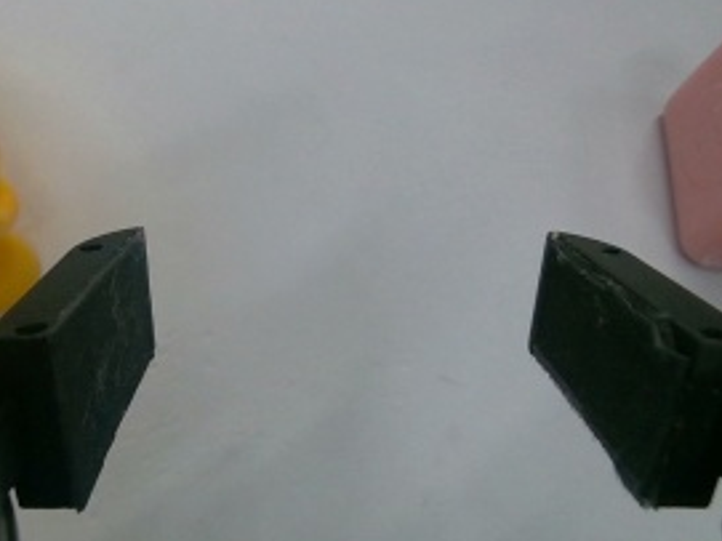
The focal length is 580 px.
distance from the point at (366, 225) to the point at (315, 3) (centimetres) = 11.3
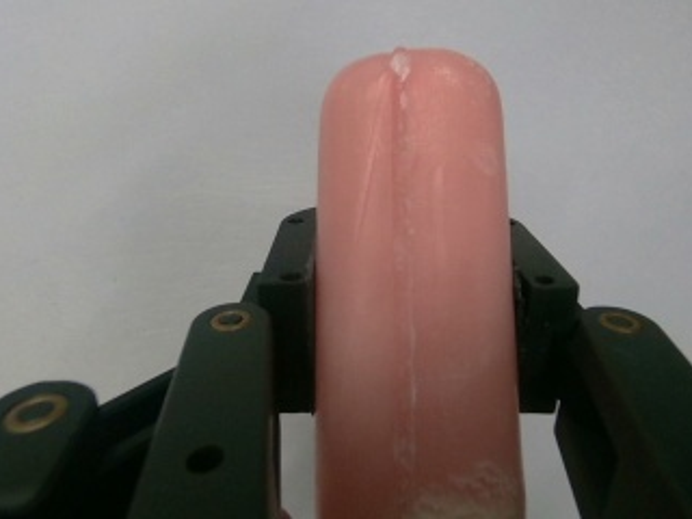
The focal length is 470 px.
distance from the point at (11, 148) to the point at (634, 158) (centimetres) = 22.6
